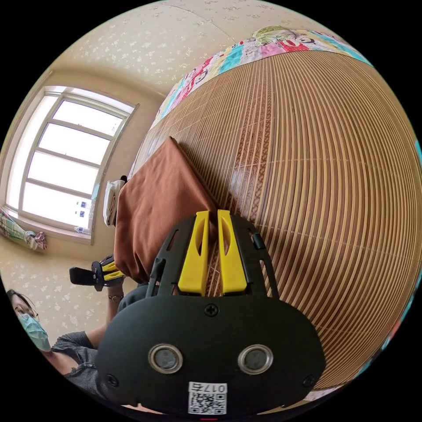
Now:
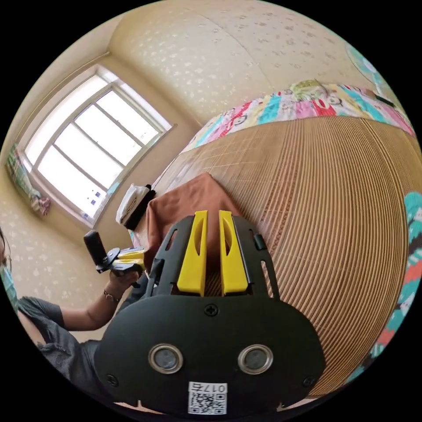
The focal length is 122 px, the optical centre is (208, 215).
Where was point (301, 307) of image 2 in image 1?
[298, 302]
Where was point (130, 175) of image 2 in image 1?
[106, 172]
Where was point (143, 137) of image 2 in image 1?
[111, 130]
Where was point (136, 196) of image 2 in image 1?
[113, 193]
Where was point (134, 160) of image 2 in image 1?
[106, 156]
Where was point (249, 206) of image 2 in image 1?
[215, 167]
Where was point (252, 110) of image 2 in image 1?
[212, 64]
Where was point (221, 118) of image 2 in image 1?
[183, 81]
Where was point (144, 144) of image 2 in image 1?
[112, 136]
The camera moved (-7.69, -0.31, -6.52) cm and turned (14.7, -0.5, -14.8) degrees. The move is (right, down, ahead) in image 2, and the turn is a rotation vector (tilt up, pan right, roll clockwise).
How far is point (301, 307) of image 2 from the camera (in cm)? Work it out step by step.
Same point in image 1: (298, 302)
Lens distortion: too large to triangulate
Depth ≈ 12.9 cm
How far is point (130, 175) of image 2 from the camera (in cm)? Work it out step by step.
Same point in image 1: (106, 172)
Lens distortion: too large to triangulate
Depth ≈ 134.0 cm
